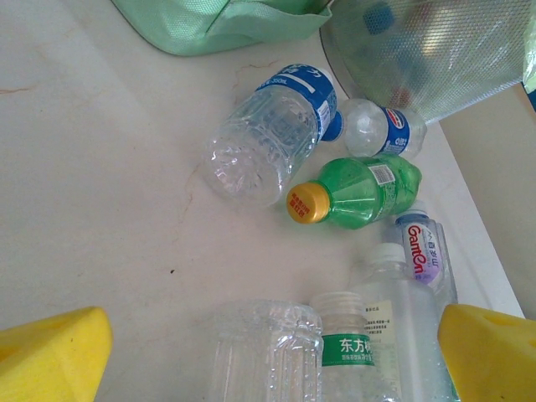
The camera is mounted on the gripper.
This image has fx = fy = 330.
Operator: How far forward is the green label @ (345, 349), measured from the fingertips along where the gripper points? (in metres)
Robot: 0.074
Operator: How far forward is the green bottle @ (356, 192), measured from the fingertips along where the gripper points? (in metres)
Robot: 0.162
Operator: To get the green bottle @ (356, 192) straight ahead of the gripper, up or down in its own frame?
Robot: down
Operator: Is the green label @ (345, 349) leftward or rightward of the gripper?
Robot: right
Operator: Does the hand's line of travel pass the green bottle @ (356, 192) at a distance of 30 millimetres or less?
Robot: no
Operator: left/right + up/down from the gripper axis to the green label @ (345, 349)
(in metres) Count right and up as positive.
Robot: [0.046, -0.099]
